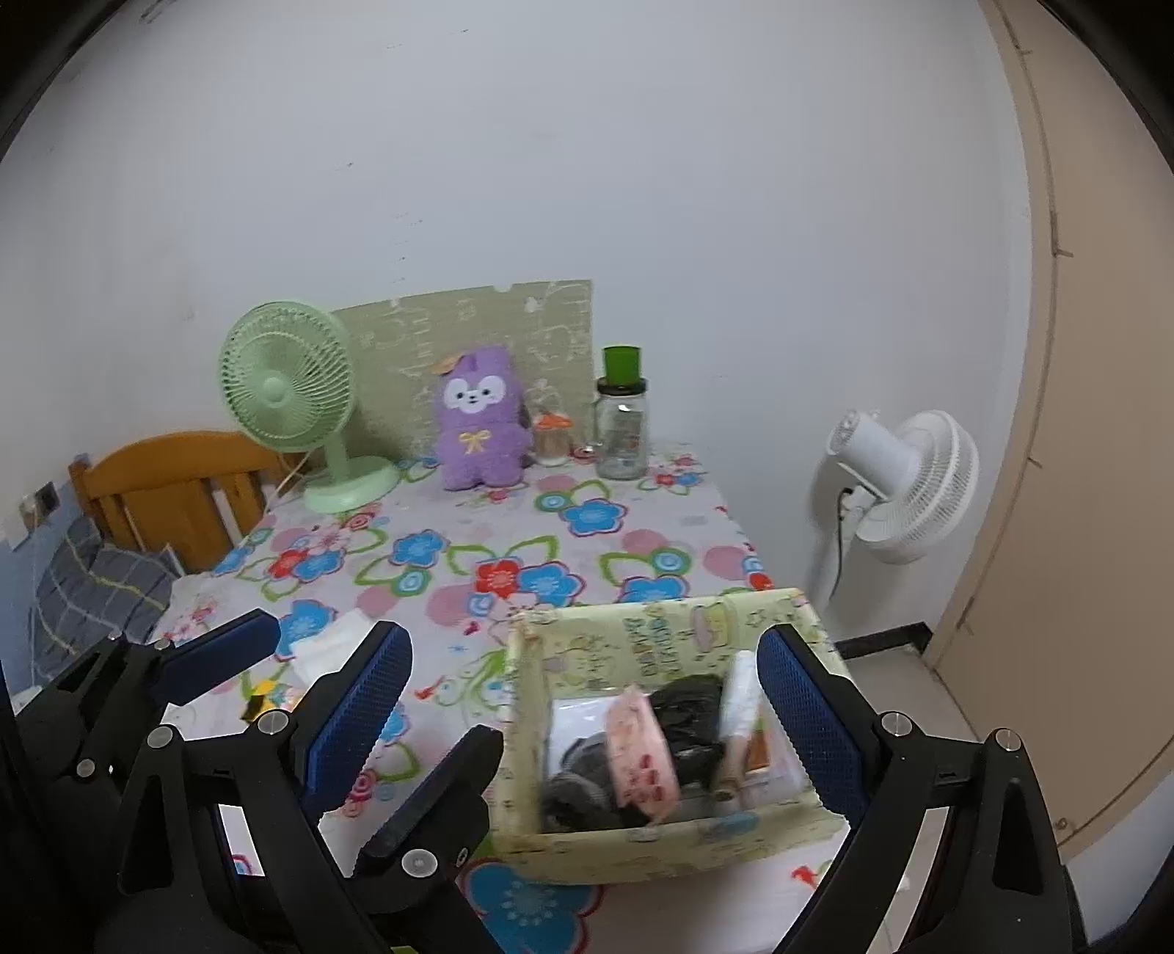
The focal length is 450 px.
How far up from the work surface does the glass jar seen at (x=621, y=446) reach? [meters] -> Around 0.130 metres
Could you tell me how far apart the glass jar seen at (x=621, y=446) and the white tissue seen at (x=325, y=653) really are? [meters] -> Around 0.458 metres
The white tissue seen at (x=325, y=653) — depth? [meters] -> Around 0.330 metres
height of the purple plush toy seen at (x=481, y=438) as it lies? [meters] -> Around 0.164 metres
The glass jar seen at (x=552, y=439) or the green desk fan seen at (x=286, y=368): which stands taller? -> The green desk fan
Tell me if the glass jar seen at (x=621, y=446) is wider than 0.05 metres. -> Yes
